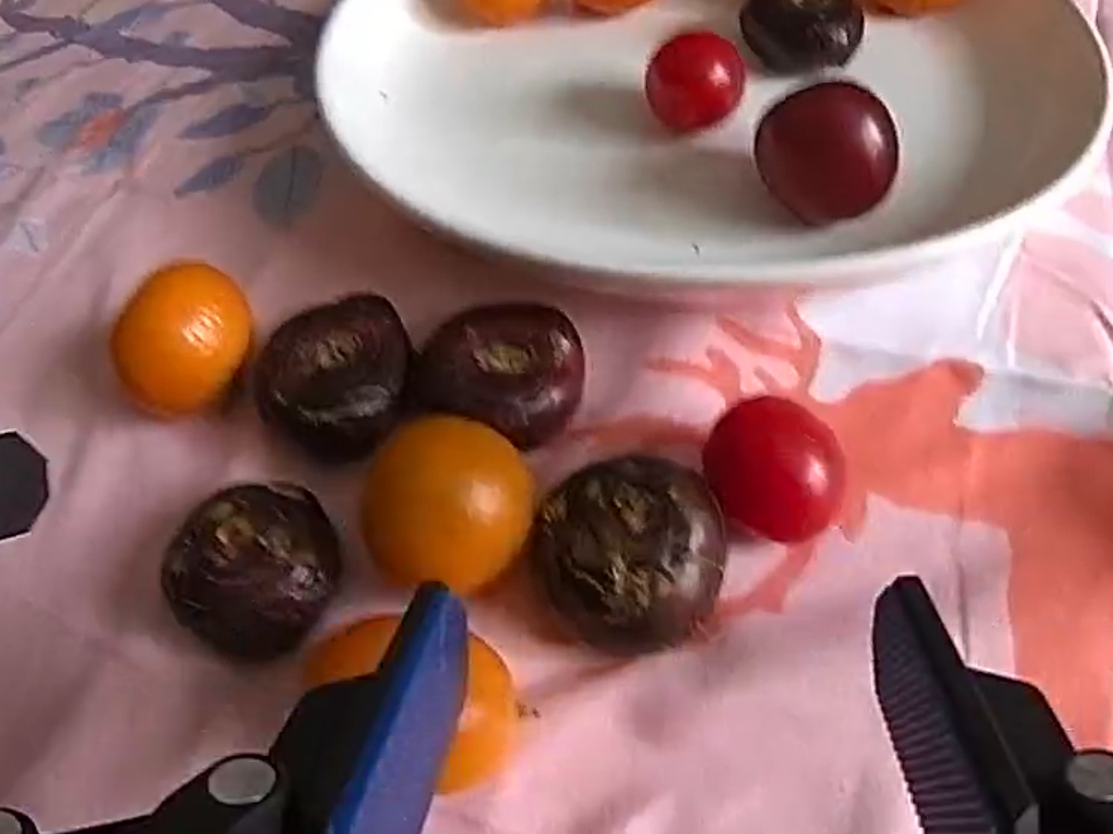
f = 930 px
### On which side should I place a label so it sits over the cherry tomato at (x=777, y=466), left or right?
right

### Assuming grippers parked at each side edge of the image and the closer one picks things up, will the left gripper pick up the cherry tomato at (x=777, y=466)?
no

